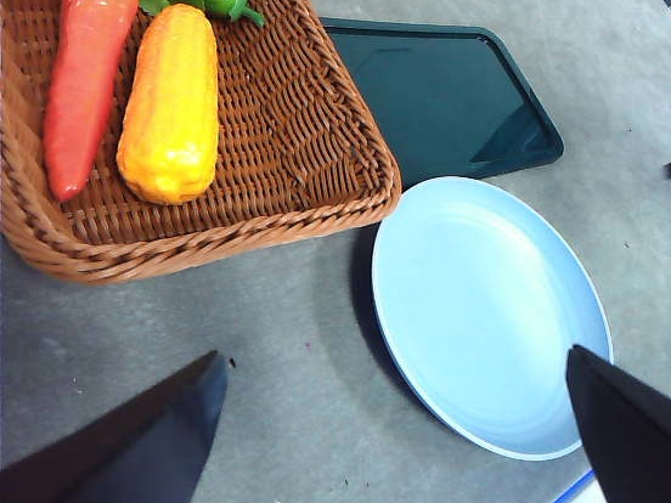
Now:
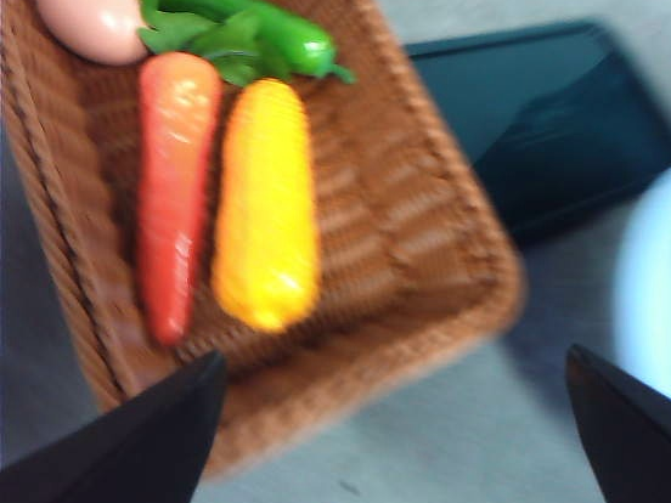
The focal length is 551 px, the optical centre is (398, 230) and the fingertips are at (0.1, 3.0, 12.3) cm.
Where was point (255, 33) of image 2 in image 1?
out of view
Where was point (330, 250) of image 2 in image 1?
[234, 163]
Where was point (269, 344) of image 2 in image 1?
[168, 229]
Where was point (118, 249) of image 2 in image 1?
[28, 122]
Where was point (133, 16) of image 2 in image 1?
out of view
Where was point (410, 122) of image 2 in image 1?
[312, 57]
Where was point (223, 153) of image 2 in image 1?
[136, 55]
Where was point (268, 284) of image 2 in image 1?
[170, 152]
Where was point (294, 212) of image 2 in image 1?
[199, 100]
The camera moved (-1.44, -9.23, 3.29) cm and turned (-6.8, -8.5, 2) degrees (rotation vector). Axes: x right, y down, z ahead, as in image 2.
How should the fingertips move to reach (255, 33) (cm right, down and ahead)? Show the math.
In image 1: out of view, so can't triangulate
Depth ≈ 31.7 cm
Right of the camera = (x − centre x) × depth ÷ focal length = (255 − 398) × 31.7 ÷ 551 = -8.2 cm
Down from the camera = (y − centre y) × depth ÷ focal length = (33 − 230) × 31.7 ÷ 551 = -11.3 cm
Offset = (right, down, depth) − fingertips = (-8.2, -11.3, 31.7) − (0.1, 3.0, 12.3) = (-8.3, -14.3, 19.4) cm
Between the fingers? no
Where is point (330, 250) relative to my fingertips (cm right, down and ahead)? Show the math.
In image 1: (234, 163)
Lens distortion: small
With the camera's turn undone = (234, 163) rotated by (6.8, 8.5, -2) degrees = (314, 103)
Disparity in y = 103 − 250 = -147 px
Pixels from centre = 103 − 230 = -127 px
Depth = (focal length × move down − pixels from centre × move ahead) ÷ disparity = (551 × (-9.23) − (-127) × 3.29) ÷ (-147) = (-5085.73 − (-417.83)) ÷ (-147) = -4667.9 ÷ (-147) = 31.8 cm
Right of the camera = (x − centre x) × depth ÷ focal length = (330 − 398) × 31.8 ÷ 551 = -3.9 cm
Down from the camera = (y − centre y) × depth ÷ focal length = (250 − 230) × 31.8 ÷ 551 = 1.2 cm
Offset = (right, down, depth) − fingertips = (-3.9, 1.2, 31.8) − (0.1, 3.0, 12.3) = (-4.0, -1.8, 19.5) cm
Between the fingers? no
